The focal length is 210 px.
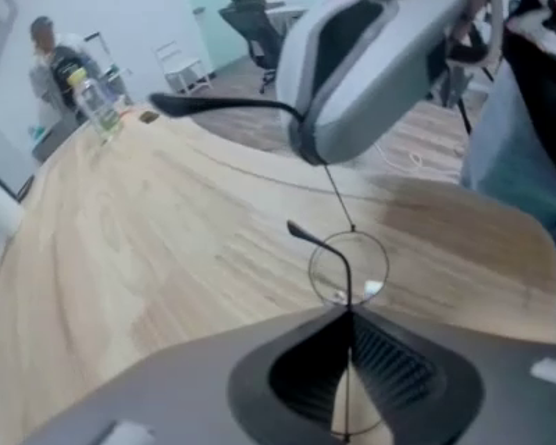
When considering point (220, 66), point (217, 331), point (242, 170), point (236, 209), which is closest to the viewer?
point (217, 331)

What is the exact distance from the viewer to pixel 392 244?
0.122 m

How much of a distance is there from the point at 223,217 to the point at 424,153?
141.6 cm

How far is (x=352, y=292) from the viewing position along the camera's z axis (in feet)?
0.381

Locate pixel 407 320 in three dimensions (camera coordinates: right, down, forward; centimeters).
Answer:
(5.5, 4.6, 7.7)

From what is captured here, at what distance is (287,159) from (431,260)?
15.1 centimetres

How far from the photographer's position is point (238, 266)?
14.9cm

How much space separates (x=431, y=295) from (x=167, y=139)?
37.0 cm

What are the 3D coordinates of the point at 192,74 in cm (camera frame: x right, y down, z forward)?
(-135.8, -206.2, 268.8)

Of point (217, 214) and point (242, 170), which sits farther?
point (242, 170)

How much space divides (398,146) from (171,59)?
3138 millimetres

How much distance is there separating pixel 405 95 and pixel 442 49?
0.089 feet

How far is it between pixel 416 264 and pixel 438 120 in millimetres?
1803

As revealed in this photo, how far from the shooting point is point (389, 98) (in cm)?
5.7

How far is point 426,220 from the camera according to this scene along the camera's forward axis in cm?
12.0

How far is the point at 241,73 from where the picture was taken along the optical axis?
9.135 ft

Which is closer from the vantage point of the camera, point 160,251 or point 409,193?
point 409,193

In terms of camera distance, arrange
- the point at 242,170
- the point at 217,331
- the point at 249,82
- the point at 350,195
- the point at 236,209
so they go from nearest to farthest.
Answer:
the point at 217,331 → the point at 350,195 → the point at 236,209 → the point at 242,170 → the point at 249,82

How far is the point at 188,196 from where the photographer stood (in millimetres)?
209

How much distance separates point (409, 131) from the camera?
4.058 feet

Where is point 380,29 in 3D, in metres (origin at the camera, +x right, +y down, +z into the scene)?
(0.030, -0.066, 0.048)

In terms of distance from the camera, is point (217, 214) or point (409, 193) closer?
point (409, 193)

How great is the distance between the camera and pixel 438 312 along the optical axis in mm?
91
